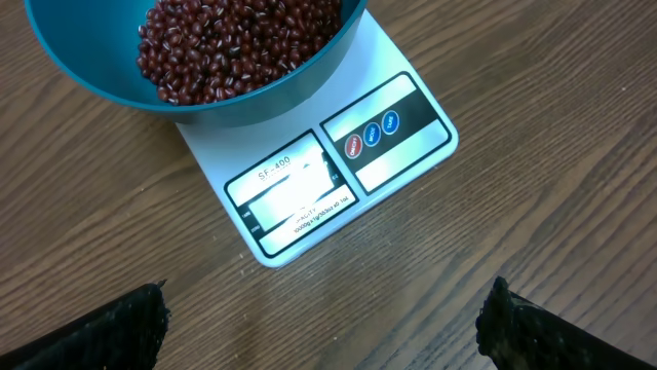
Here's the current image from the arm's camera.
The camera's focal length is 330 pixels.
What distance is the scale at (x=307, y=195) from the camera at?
21.0 cm
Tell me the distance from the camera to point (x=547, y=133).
22.6 cm
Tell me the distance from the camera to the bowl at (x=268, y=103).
14.9 cm
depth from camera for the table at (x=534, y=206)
21.7 cm
